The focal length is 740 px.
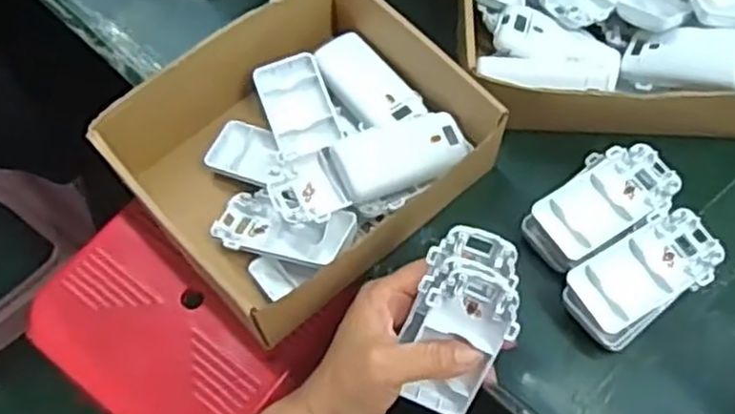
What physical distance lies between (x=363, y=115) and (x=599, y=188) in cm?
16.8

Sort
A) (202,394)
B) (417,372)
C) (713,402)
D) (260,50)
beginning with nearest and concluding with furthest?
(417,372)
(713,402)
(260,50)
(202,394)

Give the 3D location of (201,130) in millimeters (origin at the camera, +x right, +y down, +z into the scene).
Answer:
(-120, -56, 541)

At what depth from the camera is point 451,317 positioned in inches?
16.54

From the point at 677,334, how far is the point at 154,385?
51.2 centimetres

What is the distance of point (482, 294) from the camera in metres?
0.418

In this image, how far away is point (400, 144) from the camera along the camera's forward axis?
19.94 inches

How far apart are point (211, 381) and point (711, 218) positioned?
0.496m

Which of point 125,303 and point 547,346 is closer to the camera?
point 547,346

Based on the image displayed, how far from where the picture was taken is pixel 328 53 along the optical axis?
540 millimetres

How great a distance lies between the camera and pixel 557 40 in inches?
20.56

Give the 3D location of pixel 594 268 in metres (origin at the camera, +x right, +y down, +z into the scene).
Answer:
(0.141, 0.038, 0.455)

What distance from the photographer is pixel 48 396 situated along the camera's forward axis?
1130mm

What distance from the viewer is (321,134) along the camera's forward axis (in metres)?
0.526

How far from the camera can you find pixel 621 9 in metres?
0.525

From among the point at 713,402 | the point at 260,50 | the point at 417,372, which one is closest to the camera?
the point at 417,372

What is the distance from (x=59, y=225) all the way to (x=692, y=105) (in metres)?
0.891

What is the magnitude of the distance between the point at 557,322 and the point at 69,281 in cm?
53.5

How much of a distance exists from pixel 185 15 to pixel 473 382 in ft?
1.233

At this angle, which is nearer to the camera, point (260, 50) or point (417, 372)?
point (417, 372)

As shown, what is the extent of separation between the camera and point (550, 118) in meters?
0.491

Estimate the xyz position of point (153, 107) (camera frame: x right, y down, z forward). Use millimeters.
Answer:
(-142, -66, 498)

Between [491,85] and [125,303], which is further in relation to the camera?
[125,303]
